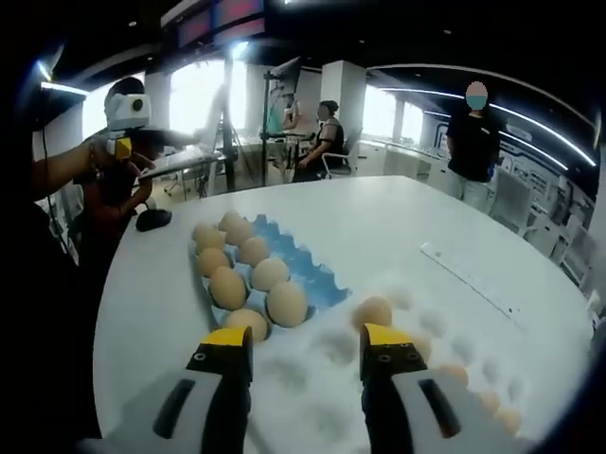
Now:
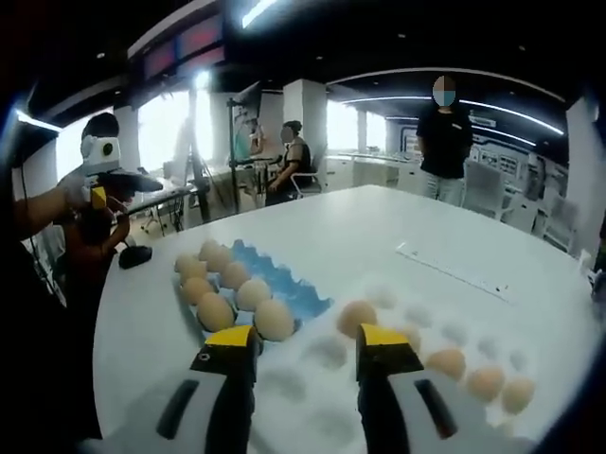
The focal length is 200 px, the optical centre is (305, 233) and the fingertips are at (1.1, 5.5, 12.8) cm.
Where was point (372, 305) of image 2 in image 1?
[389, 304]
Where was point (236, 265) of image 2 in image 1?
[255, 240]
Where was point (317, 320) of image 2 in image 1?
[331, 310]
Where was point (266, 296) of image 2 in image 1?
[283, 278]
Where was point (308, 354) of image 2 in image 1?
[316, 345]
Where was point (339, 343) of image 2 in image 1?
[350, 339]
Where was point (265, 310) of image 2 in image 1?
[279, 293]
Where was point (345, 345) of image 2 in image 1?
[355, 341]
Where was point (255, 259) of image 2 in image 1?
[276, 236]
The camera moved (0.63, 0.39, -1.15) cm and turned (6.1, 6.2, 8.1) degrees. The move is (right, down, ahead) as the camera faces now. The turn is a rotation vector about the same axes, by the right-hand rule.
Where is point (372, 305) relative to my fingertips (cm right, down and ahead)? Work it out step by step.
Match in image 1: (389, 304)
Lens distortion: too large to triangulate
Depth by eye ~ 21.1 cm
Right of the camera ~ 7.7 cm
Down from the camera ~ 8.4 cm
Offset = (right, down, depth) - fingertips = (7.7, 8.4, 21.1) - (1.1, 5.5, 12.8) = (6.6, 2.9, 8.3) cm
Would the fingertips close on that exact spot? no
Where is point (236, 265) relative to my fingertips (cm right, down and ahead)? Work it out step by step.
Match in image 1: (255, 240)
Lens distortion: small
With the camera's turn undone = (255, 240) rotated by (-6.1, -6.2, -8.1) degrees = (234, 271)
Parallax in y = 271 - 265 = 6 px, too small to triangulate
Depth by eye ~ 24.8 cm
Right of the camera ~ -9.1 cm
Down from the camera ~ 4.2 cm
Offset = (right, down, depth) - fingertips = (-9.1, 4.2, 24.8) - (1.1, 5.5, 12.8) = (-10.2, -1.3, 12.0) cm
Would the fingertips close on that exact spot? no
